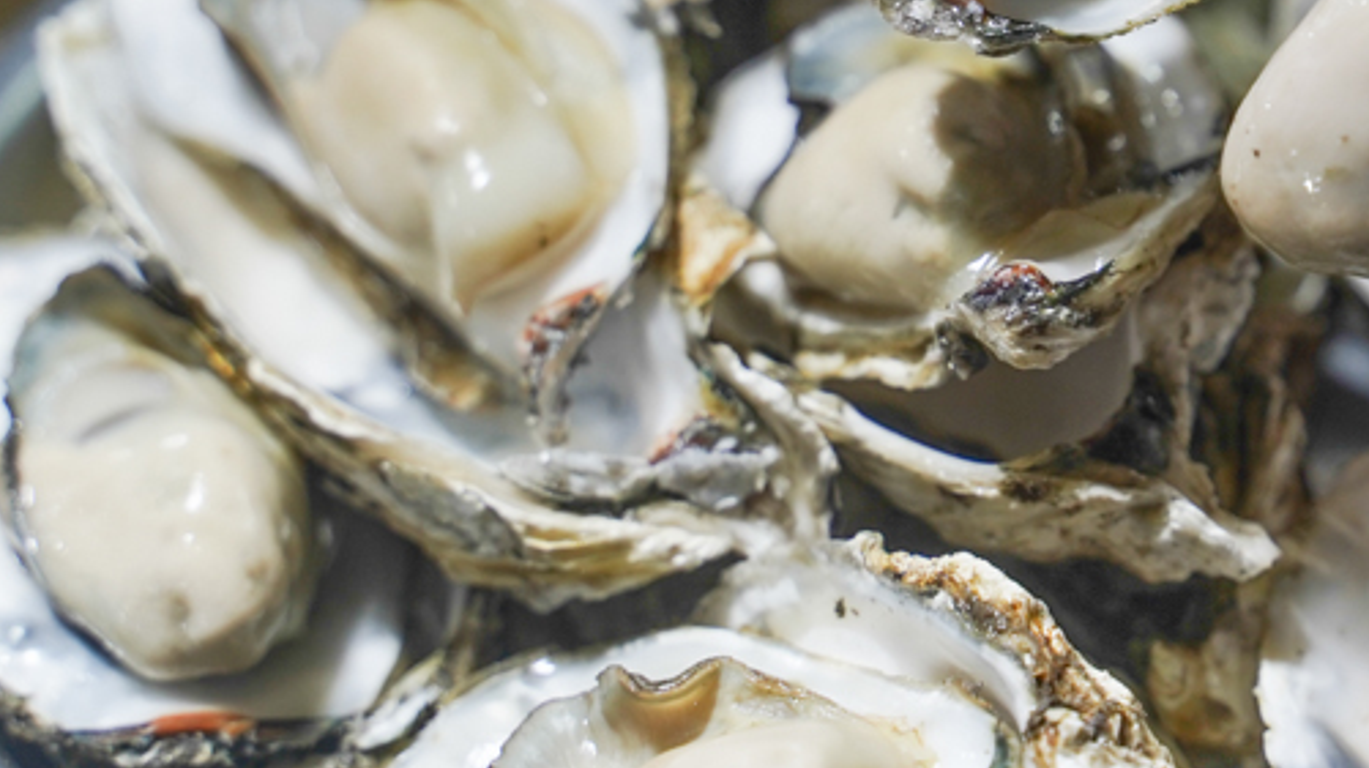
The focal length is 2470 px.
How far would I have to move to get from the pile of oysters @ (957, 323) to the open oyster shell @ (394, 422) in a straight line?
7.5 cm
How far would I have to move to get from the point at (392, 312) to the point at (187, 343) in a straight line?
2.2 cm
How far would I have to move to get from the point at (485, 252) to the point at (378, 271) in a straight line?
3.1 cm
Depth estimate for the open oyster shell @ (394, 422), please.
27.0 cm
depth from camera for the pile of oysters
23.2 cm
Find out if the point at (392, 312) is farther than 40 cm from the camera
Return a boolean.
False
